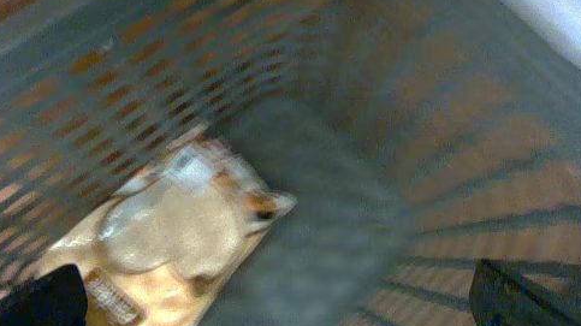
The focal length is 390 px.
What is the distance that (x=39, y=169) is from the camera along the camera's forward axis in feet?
0.904

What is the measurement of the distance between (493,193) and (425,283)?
139 mm

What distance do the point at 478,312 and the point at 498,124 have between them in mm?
173

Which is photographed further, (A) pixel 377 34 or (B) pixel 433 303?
(B) pixel 433 303

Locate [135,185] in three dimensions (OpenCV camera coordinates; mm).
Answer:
(-153, 22, 382)

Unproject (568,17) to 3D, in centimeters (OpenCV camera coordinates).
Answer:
(30.4, -16.0, 42.3)

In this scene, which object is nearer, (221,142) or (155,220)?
(155,220)

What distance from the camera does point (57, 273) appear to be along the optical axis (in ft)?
0.277

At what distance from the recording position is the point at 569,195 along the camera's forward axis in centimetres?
21.7

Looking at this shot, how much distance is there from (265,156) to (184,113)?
4.29 inches

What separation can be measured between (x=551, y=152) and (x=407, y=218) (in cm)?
20.8

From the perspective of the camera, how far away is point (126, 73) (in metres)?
0.260

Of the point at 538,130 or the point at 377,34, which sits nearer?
the point at 538,130

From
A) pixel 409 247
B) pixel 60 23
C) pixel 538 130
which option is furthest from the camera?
pixel 409 247

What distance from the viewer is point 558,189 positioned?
22.3cm

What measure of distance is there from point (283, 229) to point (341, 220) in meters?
0.062

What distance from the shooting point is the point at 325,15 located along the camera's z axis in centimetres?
30.4

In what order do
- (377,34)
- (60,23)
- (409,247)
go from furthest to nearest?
(409,247), (377,34), (60,23)

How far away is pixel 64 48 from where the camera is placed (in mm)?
209

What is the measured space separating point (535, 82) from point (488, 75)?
0.081 feet

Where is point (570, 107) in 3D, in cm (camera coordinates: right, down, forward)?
(14.1, -2.8, 19.7)

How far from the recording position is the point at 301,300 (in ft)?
1.299

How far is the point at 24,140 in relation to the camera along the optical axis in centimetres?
24.3
